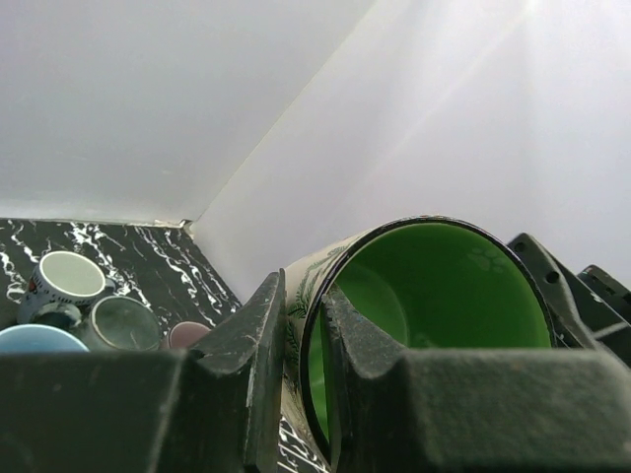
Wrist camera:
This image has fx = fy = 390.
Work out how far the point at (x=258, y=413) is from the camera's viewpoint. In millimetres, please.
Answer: 66 millimetres
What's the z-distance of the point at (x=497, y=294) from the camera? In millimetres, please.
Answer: 164 millimetres
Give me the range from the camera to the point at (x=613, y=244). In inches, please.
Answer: 21.6 inches
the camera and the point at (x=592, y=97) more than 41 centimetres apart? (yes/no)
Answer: yes
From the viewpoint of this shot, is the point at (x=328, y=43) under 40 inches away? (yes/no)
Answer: yes
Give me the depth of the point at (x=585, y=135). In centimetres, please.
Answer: 56.9 centimetres
